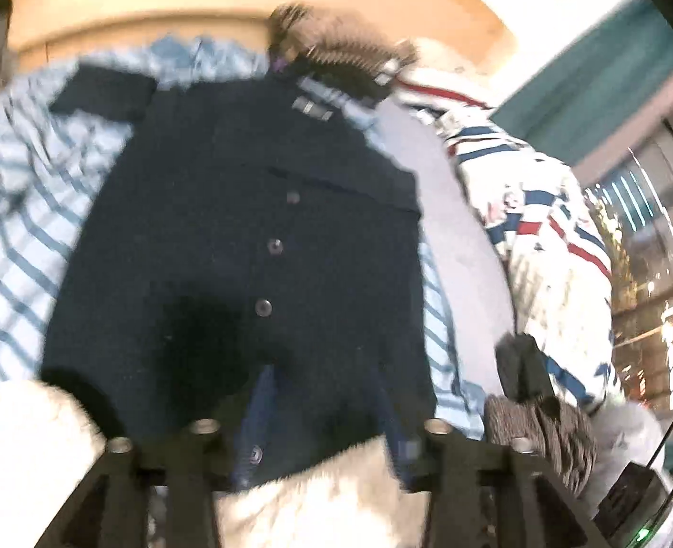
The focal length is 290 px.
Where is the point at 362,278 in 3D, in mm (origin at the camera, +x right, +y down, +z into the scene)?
(37, 6, 415)

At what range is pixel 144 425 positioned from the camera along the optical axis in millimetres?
219

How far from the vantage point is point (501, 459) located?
63mm

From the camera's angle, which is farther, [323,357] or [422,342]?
[422,342]

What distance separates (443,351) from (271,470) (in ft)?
1.026

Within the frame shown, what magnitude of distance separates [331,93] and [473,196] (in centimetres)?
41.0

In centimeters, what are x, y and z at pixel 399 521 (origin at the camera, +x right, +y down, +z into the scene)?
(5.6, 20.2, 17.5)

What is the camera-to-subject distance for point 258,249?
358 millimetres

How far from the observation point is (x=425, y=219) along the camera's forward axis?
56.6 cm

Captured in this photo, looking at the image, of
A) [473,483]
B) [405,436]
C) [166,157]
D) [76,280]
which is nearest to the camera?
[473,483]

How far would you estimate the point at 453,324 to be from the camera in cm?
48.9

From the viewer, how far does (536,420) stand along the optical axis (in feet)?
1.271

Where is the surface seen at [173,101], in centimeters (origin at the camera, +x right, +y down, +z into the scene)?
(-25.7, -28.6, 36.1)

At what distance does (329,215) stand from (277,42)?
18.55 inches

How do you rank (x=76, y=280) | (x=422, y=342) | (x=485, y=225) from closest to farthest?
(x=76, y=280) < (x=422, y=342) < (x=485, y=225)

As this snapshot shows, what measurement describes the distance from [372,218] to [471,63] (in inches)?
33.87

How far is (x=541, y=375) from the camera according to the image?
0.460 meters

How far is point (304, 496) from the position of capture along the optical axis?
0.640 feet

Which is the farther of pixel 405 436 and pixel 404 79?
pixel 404 79

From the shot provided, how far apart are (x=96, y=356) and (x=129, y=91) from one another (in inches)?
15.67

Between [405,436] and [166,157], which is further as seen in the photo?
[166,157]

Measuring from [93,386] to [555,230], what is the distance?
90.1 centimetres

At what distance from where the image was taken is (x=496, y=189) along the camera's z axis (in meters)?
0.625
